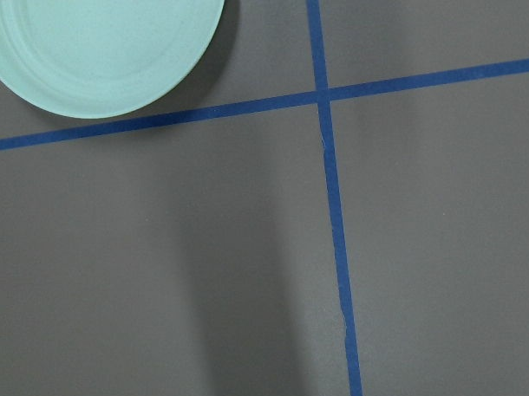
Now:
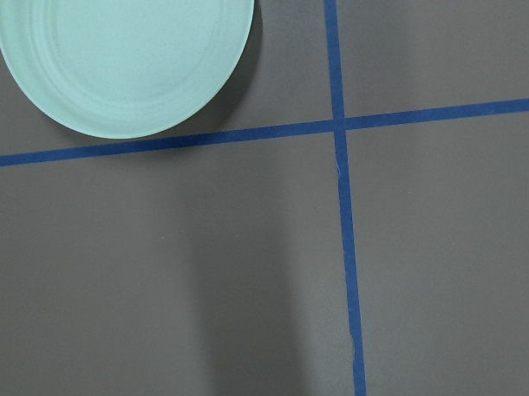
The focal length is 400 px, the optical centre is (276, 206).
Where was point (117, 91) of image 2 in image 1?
[92, 70]
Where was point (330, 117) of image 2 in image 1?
[313, 88]
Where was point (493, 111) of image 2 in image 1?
[481, 75]
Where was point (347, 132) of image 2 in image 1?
[331, 103]
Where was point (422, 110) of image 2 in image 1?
[408, 77]
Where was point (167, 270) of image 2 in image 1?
[154, 253]
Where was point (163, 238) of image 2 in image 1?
[148, 220]
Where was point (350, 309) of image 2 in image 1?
[341, 285]
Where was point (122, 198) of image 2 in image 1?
[104, 180]
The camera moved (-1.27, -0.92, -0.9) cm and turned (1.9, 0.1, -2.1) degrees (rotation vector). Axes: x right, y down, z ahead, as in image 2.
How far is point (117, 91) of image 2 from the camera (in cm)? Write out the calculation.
Same point in image 1: (92, 70)
Lens distortion: small
Corrected for the turn = (92, 70) rotated by (-1.9, -0.1, 2.1) degrees = (98, 78)
Shift in x = 98 - 117 = -19 px
Pixels from centre = 98 - 276 = -178 px
Depth = (focal length * move right - pixels from centre * move ahead) / shift = (400 * (-1.27) - (-178) * (-0.9)) / (-19) = (-508 - 160.2) / (-19) = -668.2 / (-19) = 35.2 cm
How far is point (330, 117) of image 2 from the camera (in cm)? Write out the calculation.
Same point in image 1: (313, 88)
Lens distortion: small
Corrected for the turn = (313, 88) rotated by (-1.9, -0.1, 2.1) degrees = (316, 104)
Shift in x = 316 - 330 = -14 px
Pixels from centre = 316 - 276 = 40 px
Depth = (focal length * move right - pixels from centre * move ahead) / shift = (400 * (-1.27) - 40 * (-0.9)) / (-14) = (-508 - (-36)) / (-14) = -472 / (-14) = 33.7 cm
